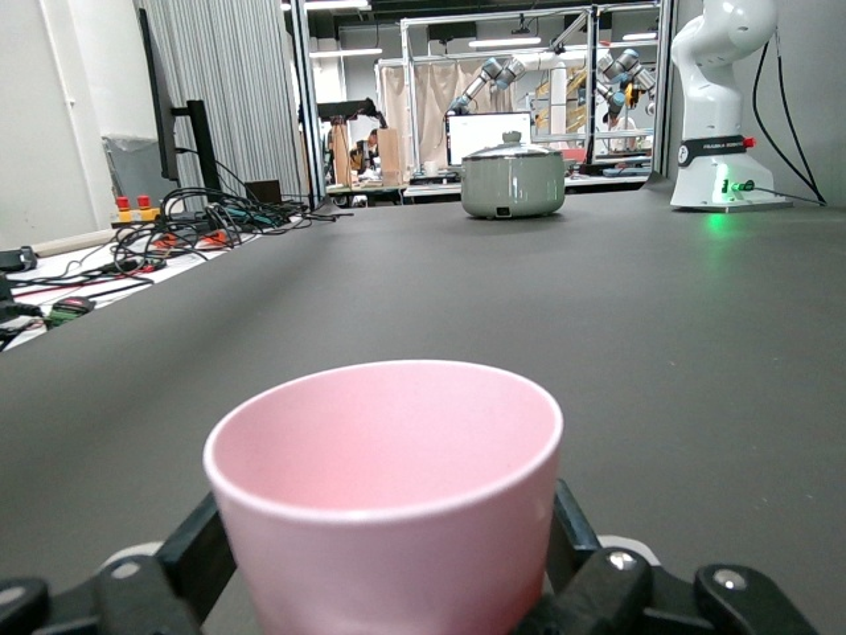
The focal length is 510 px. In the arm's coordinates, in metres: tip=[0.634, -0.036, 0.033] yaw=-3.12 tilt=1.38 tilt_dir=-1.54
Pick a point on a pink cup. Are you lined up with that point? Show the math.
Pink cup: at (384, 490)
Spot straight below the gripper: (403, 586)
Offset right in the picture ~ 0.000 m
Offset up in the picture ~ -0.014 m, ignoring height (the point only appears above the landing spot because of the viewpoint)
Picture right, in the arm's axes = (cos(yaw), sin(yaw)) = (cos(-3.12), sin(-3.12)) = (-1.000, -0.022)
Picture up, in the arm's axes = (-sin(yaw), cos(yaw)) = (0.022, -1.000)
Move = offset right * picture right + offset up * picture up = 0.000 * (-1.000, -0.022) + (-0.014) * (0.022, -1.000) = (0.000, 0.014) m
New position = tip + move = (0.634, -0.036) + (0.000, 0.014) = (0.634, -0.022) m
Distance to move = sqrt(0.000**2 + 0.014**2) = 0.014 m
Lined up (within 0.02 m)? 0.014 < 0.02, so yes
